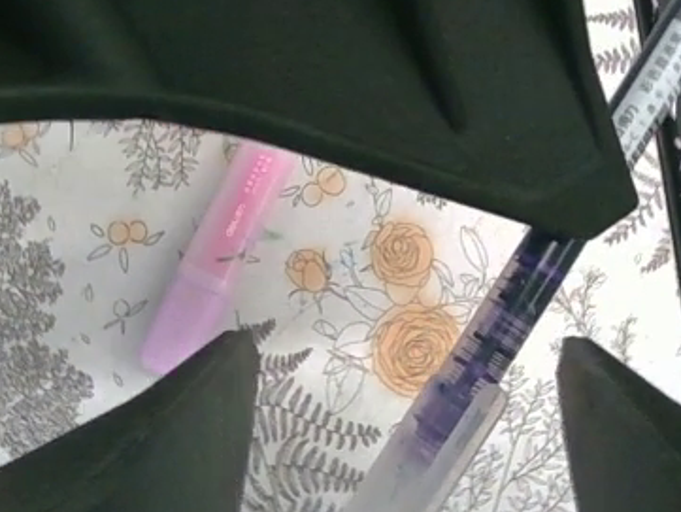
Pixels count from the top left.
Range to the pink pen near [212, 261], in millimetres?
roughly 330 mm
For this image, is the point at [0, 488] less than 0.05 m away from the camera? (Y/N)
N
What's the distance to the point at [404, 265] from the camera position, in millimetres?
roughly 341 mm
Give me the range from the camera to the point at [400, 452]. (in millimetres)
roughly 138 mm
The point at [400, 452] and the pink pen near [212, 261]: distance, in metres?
roughly 0.204 m
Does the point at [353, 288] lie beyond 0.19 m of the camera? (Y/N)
Y
